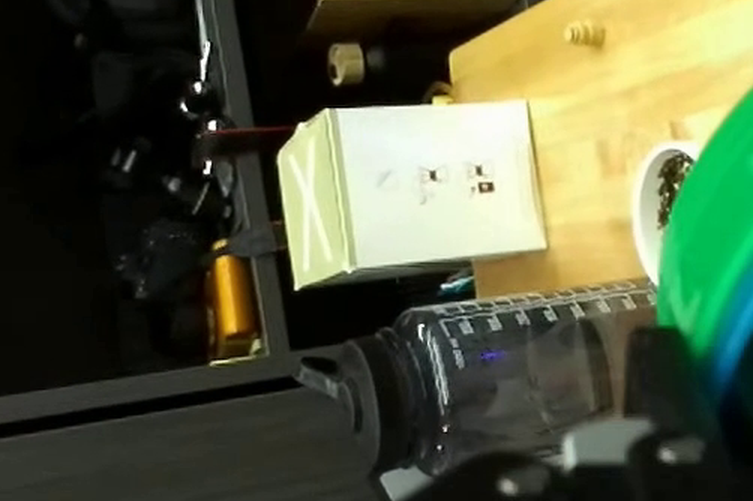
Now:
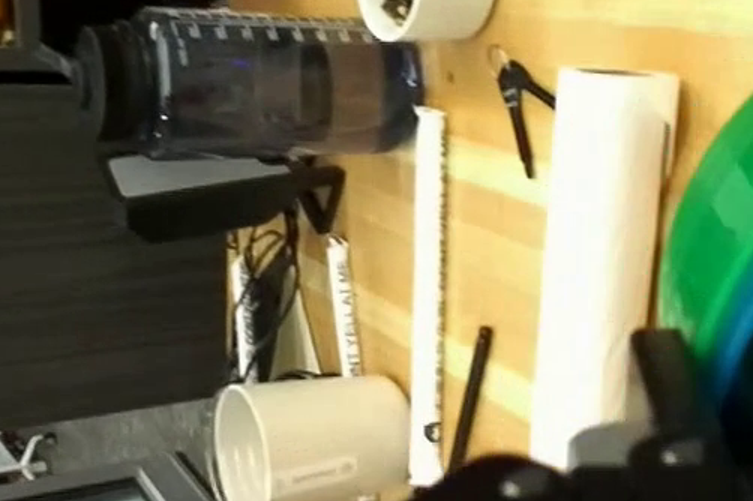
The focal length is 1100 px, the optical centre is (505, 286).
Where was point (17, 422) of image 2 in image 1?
out of view
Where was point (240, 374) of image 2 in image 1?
out of view
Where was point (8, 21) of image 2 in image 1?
[255, 331]
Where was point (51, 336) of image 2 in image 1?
out of view
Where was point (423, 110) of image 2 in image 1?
hidden
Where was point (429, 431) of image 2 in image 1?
out of view
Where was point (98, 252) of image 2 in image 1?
out of view
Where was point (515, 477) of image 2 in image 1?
on the gripper
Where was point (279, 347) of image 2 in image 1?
out of view
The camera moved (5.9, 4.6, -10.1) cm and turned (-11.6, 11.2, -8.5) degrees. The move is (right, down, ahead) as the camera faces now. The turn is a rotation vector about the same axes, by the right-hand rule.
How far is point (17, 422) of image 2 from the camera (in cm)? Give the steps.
In image 1: out of view, so can't triangulate
Depth ≈ 124.9 cm
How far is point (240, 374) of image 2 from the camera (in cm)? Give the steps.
In image 1: out of view, so can't triangulate
Depth ≈ 111.1 cm
